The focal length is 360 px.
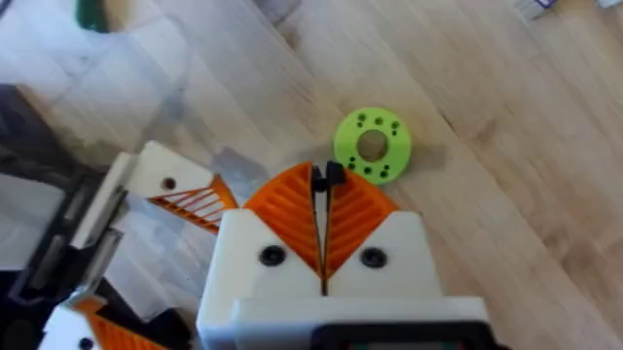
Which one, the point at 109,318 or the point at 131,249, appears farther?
the point at 131,249

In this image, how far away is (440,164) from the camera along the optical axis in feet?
1.369

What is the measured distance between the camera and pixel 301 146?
0.419m

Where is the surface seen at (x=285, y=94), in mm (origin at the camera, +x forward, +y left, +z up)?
(417, 35, 88)

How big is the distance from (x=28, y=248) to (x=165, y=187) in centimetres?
8.5

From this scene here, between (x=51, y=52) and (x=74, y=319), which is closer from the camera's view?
(x=74, y=319)

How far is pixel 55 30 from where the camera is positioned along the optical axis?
41.9 centimetres

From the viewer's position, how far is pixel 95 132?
42.2 cm

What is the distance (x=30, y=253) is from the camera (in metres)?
0.217

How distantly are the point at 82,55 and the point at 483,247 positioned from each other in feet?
1.718

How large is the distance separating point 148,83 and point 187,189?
0.238 meters

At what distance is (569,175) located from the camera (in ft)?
1.363

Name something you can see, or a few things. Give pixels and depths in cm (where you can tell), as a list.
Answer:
- lime-green disc [371, 146]: 41.3 cm
- small dark screw [326, 175]

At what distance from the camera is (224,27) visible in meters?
0.416

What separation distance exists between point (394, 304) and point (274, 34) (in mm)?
374

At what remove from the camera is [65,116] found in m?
0.422

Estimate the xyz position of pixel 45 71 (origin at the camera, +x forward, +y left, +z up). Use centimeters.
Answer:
(42.1, 32.0, 11.7)
